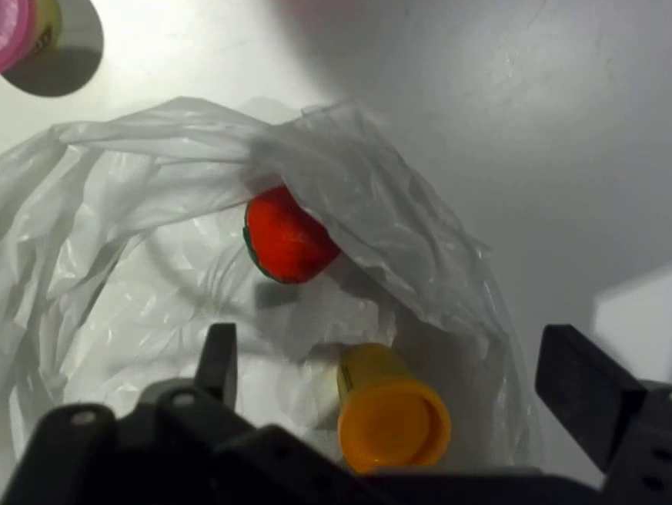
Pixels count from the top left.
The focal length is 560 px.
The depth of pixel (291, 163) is 0.202 m.
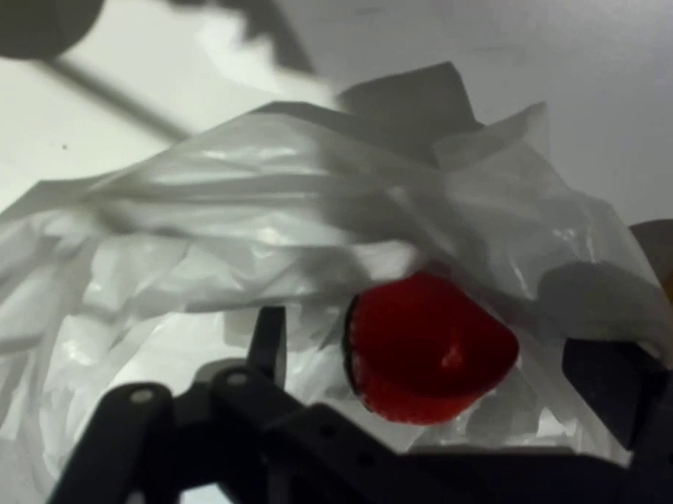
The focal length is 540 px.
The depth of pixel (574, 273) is 0.148 m.
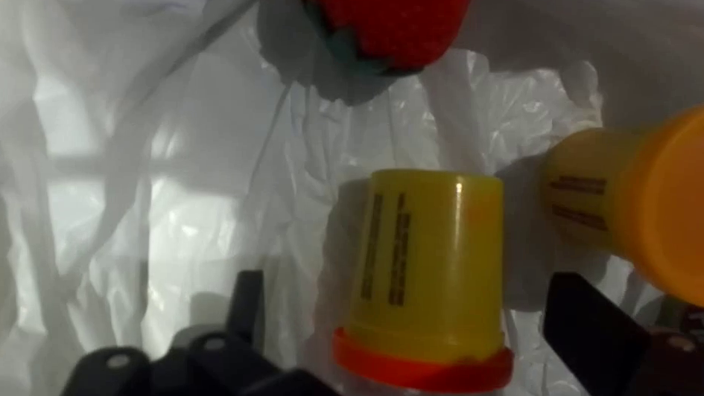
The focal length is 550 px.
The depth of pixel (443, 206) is 0.148 m.
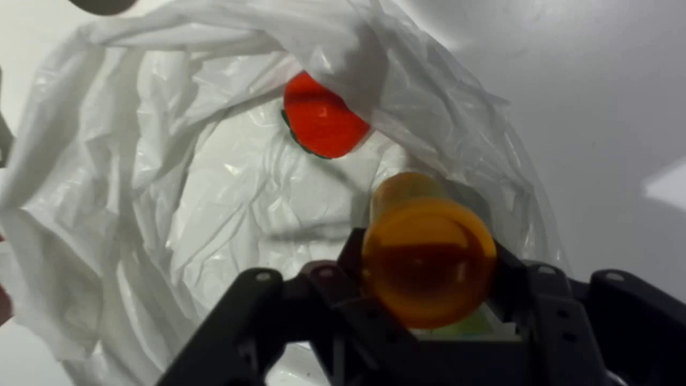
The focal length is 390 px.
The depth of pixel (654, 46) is 0.206 m.
